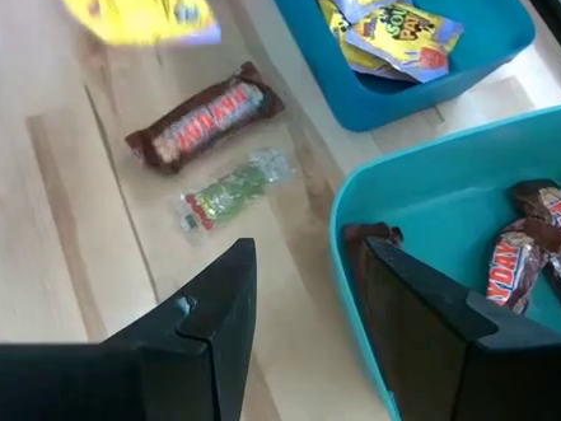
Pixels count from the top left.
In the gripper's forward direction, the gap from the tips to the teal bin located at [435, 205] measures 16 cm.
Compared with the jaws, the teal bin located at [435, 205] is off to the right.
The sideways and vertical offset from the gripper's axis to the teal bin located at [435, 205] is 9 cm right and 5 cm down.
